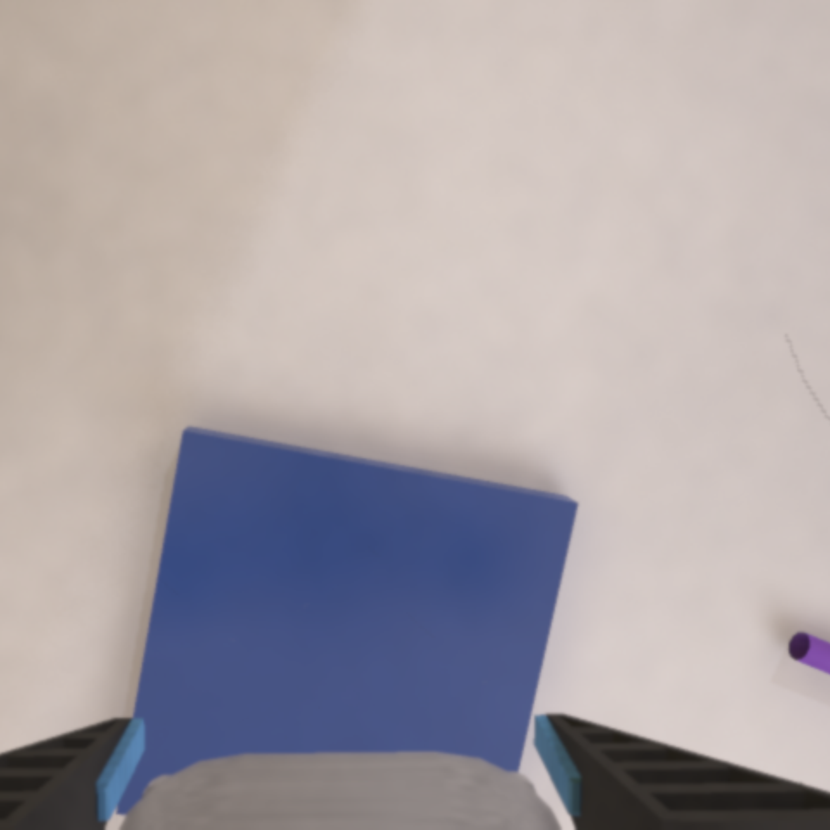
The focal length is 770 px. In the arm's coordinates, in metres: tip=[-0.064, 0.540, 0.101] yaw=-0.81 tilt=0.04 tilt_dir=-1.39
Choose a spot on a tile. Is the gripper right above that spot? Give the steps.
Tile: at (343, 609)
Going straight down, the gripper lands at: (335, 656)
Gap right in the picture ≈ 0.002 m
Gap up in the picture ≈ 0.011 m
Picture right, in the arm's axes = (cos(yaw), sin(yaw)) = (cos(-0.81), sin(-0.81)) = (0.689, -0.724)
Picture up, in the arm's axes = (-sin(yaw), cos(yaw)) = (0.724, 0.689)
Move = gap right · picture right + gap up · picture up = 0.002 · (0.689, -0.724) + 0.011 · (0.724, 0.689) = (0.009, 0.006) m
New position = tip + move = (-0.064, 0.540) + (0.009, 0.006) = (-0.055, 0.546) m
Length of the move = √(0.009² + 0.006²) = 0.011 m
Lined up (within 0.02 m)? 0.011 < 0.02, so yes
